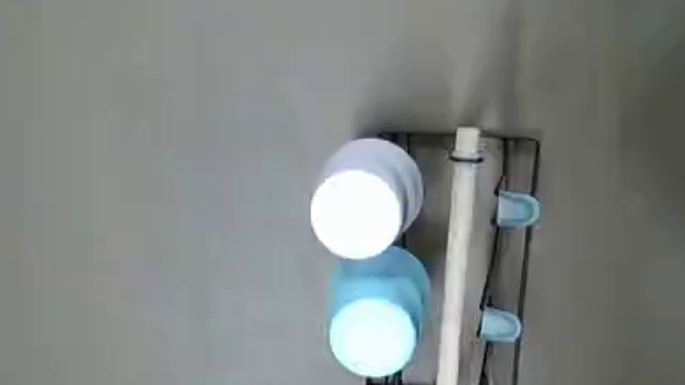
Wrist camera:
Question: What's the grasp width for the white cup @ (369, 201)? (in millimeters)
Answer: To grasp the white cup @ (369, 201), the gripper must open about 63 mm.

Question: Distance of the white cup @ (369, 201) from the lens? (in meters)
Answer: The z-distance from the camera to the white cup @ (369, 201) is 0.414 m.

